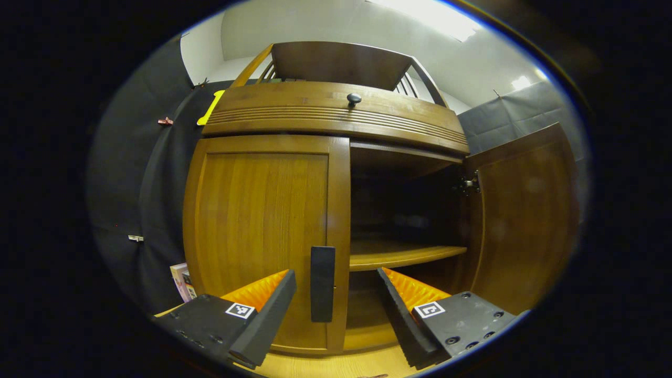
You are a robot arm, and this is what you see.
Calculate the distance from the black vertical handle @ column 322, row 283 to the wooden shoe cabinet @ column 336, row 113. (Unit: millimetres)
around 325 mm
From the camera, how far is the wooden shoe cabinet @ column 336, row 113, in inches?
around 11.0 in
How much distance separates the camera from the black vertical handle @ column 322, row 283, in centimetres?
around 21.0 cm
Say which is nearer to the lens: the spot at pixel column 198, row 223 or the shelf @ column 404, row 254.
the spot at pixel column 198, row 223
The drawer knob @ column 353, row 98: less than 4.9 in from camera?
nope
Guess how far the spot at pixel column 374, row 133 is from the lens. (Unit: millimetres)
around 278 mm
